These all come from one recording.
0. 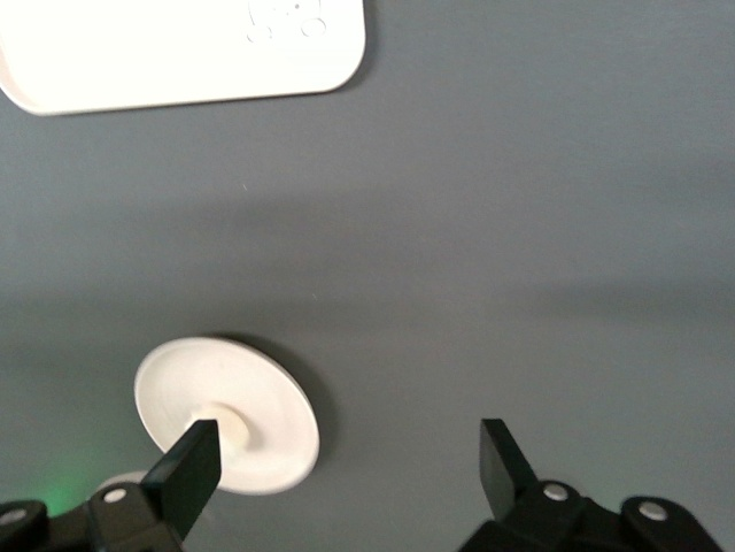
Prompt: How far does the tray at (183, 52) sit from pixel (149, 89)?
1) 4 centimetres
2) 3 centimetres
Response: 1

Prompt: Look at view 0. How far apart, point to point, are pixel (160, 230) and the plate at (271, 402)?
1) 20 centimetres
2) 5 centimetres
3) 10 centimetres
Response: 1

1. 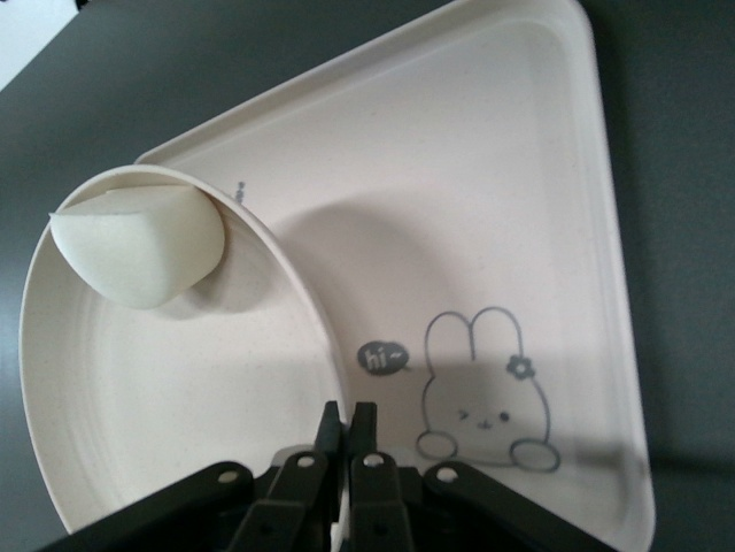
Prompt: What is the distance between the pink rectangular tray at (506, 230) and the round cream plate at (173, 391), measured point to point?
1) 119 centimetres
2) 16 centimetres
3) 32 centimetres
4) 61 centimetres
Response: 2

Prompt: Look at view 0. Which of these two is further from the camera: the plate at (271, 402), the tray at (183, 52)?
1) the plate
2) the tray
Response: 1

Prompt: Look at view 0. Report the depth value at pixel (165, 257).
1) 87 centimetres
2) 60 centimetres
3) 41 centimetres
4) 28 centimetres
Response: 3

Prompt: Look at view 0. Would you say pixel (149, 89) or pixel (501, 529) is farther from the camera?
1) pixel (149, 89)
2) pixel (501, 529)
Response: 1

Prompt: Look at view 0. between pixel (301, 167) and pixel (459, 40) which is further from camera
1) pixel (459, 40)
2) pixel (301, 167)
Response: 2

